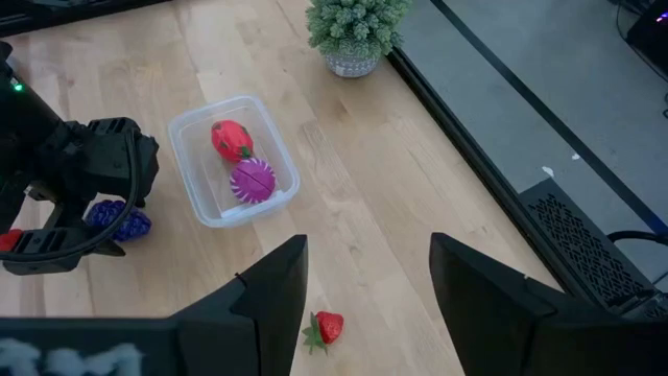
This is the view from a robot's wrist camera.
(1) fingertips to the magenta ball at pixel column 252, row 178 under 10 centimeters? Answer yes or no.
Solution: No.
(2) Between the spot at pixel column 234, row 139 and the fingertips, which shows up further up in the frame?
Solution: In the frame, the spot at pixel column 234, row 139 appears further up.
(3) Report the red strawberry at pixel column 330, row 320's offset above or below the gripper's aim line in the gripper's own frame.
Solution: Move 18.9 centimeters down.
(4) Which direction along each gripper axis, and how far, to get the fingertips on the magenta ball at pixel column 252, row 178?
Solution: You'd move 10.8 centimeters left, 6.9 centimeters down and 27.8 centimeters forward.
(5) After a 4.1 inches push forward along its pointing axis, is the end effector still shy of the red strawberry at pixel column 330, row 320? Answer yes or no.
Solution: Yes.
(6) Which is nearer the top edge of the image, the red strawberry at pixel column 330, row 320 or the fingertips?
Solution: The fingertips are nearer the top of the image than the red strawberry at pixel column 330, row 320.
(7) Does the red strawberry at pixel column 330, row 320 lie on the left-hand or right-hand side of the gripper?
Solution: That's left.
